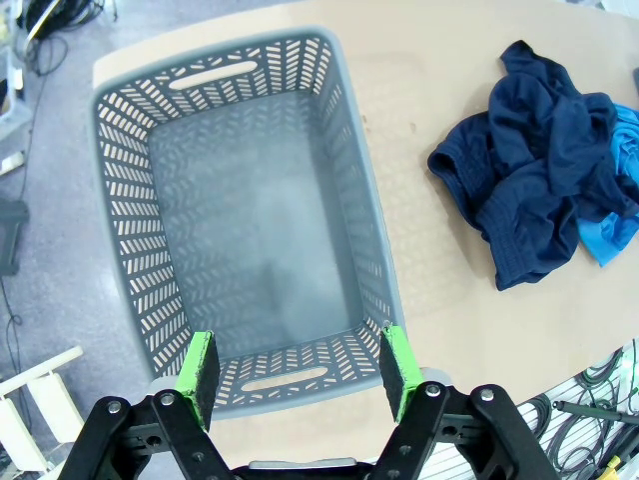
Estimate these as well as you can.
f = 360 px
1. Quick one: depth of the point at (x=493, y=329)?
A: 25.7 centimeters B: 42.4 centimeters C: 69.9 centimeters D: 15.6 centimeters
B: 42.4 centimeters
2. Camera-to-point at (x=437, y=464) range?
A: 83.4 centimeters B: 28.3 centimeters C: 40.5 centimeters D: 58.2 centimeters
D: 58.2 centimeters
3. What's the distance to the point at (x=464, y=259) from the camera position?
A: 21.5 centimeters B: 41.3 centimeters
B: 41.3 centimeters
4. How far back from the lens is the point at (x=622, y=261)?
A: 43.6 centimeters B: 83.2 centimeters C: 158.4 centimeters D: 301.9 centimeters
A: 43.6 centimeters
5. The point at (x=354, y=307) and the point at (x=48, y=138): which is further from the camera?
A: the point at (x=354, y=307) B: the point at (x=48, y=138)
B: the point at (x=48, y=138)
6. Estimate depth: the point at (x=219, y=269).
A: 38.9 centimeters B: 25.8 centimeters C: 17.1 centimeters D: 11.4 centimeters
A: 38.9 centimeters
